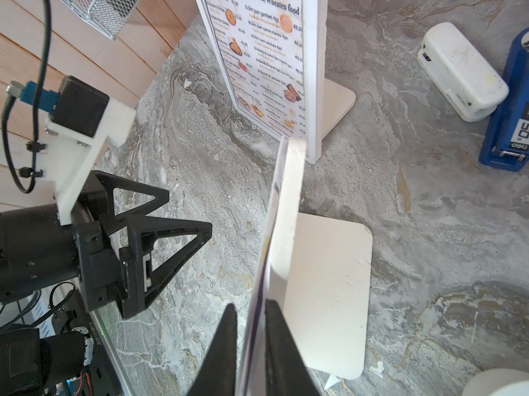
> how far left right up down to get on the SPECIAL MENU sheet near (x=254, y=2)
Measure in inches. Use signs: + is left and up.
[+0.1, +4.9]
> 10 in forward along the gripper axis — would that still leave it short of the SPECIAL MENU sheet? (Y/N)
N.
